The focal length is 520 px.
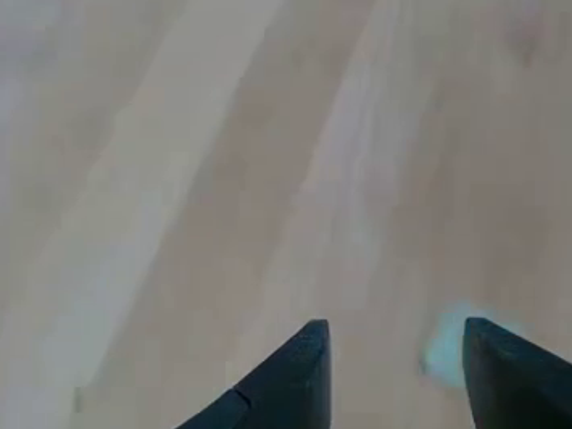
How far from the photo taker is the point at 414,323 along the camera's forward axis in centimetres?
22.0

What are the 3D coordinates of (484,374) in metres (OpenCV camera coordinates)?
(0.035, 0.029, 0.088)

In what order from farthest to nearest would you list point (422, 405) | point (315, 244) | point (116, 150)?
point (116, 150) > point (315, 244) > point (422, 405)

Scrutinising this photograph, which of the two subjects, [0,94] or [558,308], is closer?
[558,308]

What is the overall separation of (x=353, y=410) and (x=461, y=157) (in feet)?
0.43

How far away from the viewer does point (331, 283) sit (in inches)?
8.99

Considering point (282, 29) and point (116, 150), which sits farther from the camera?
point (282, 29)

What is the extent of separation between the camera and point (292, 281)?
22.9 centimetres

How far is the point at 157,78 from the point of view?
0.28m

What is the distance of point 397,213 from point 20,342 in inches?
6.66

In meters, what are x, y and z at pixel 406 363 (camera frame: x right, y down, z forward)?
(0.051, 0.063, 0.213)

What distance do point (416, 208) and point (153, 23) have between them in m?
0.17

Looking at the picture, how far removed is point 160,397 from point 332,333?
0.07m

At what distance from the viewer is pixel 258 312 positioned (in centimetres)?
22.4

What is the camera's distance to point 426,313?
22.2 cm

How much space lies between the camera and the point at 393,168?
252mm

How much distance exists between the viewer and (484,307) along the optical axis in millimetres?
222

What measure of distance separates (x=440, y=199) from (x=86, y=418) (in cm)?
17.9

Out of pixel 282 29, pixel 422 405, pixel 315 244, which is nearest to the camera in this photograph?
pixel 422 405

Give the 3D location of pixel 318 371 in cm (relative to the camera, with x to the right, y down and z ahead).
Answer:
(0.5, 2.5, 8.2)

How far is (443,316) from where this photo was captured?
221 millimetres

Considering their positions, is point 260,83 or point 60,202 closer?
point 60,202

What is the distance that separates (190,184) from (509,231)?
15.2cm
